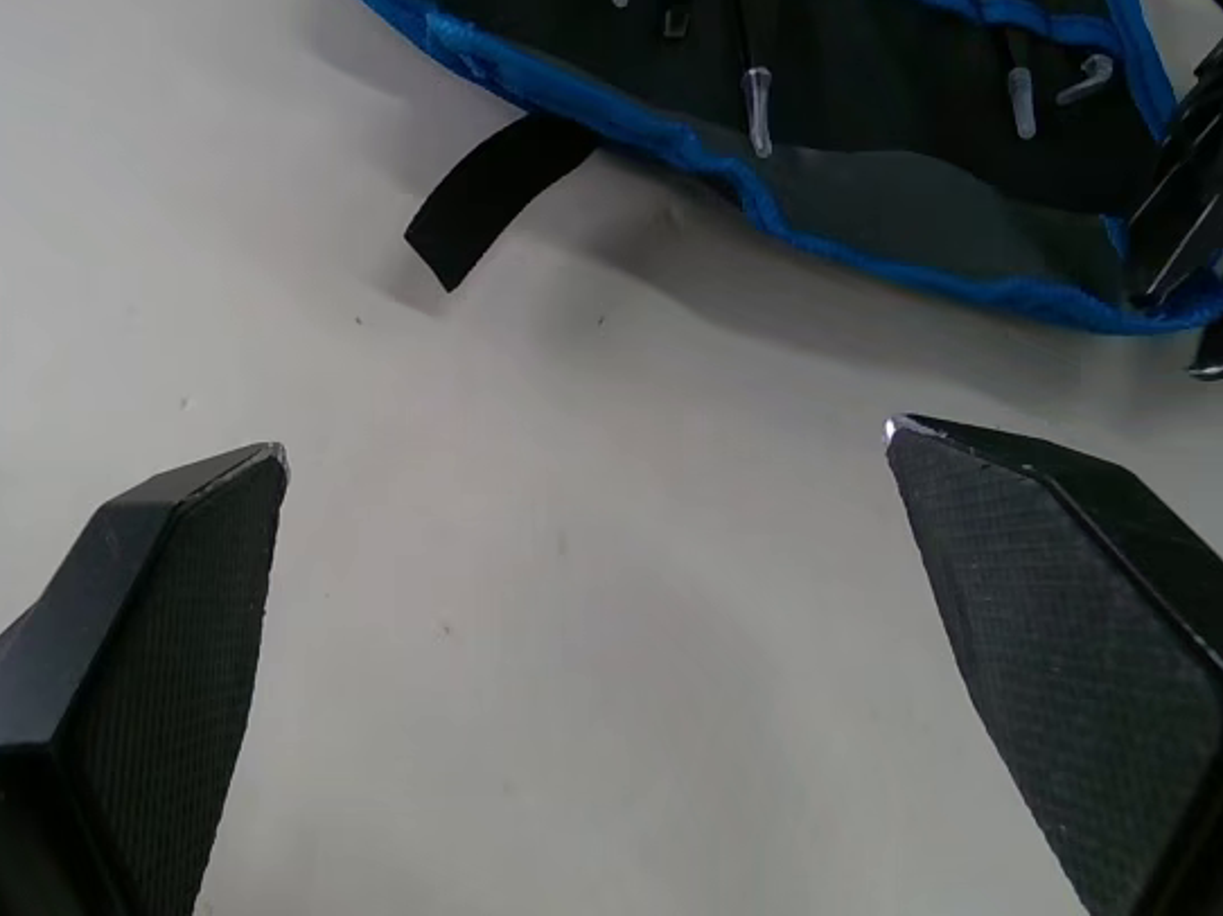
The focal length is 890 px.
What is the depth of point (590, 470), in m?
0.146
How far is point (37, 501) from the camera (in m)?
0.127
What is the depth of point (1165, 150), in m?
0.180
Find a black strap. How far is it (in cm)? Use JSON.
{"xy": [531, 154], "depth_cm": 18.0}
